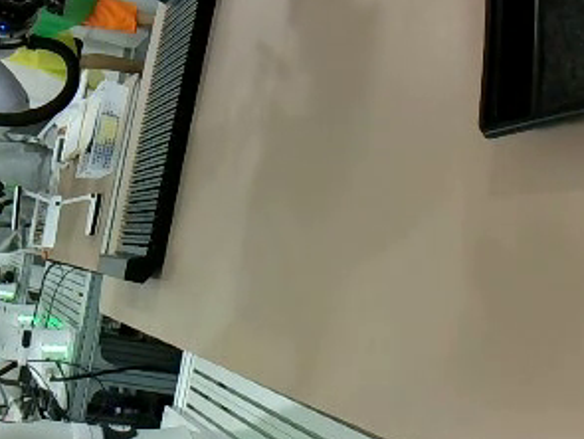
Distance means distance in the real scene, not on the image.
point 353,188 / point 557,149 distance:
0.205 m.
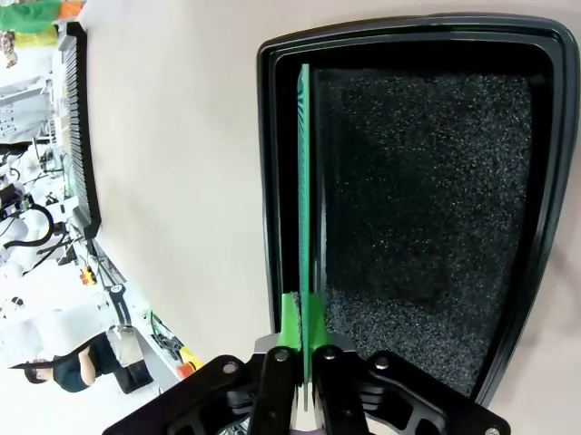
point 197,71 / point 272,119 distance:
0.133 m.
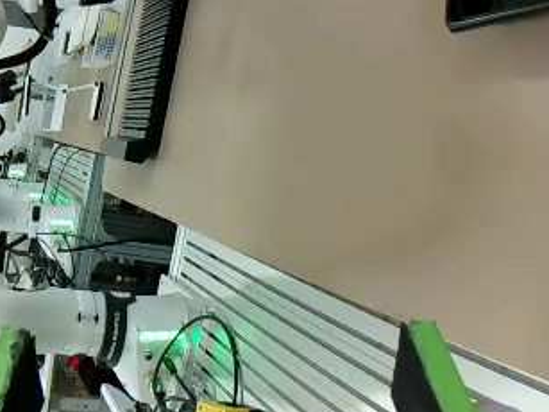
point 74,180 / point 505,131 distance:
2.171 m.
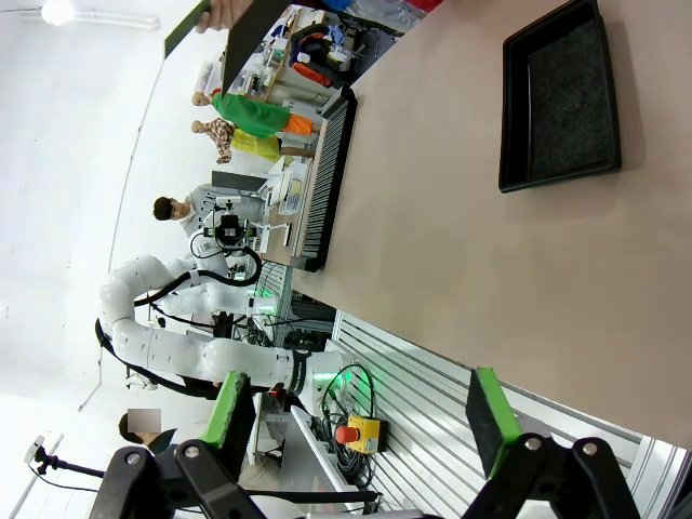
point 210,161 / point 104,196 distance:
1.585 m.
